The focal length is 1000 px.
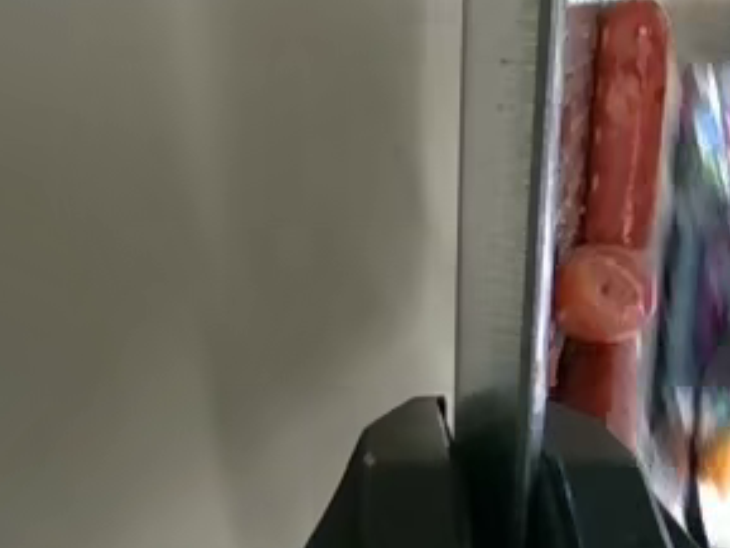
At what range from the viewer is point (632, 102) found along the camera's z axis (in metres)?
0.14

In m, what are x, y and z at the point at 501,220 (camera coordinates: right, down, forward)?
(0.010, -0.004, 0.071)

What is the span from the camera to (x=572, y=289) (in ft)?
0.43

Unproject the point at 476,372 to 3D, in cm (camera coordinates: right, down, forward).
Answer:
(0.8, 0.7, 7.4)

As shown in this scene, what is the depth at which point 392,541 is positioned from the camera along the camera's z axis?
0.07m

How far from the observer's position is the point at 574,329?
13.1 centimetres

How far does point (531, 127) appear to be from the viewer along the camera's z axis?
0.07m

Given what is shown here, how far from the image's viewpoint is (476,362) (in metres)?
0.07

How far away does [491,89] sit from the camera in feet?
0.23

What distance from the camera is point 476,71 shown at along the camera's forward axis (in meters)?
0.07

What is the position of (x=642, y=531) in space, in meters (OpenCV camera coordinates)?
(0.019, 0.018, 0.066)

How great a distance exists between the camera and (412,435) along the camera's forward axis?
0.08 metres
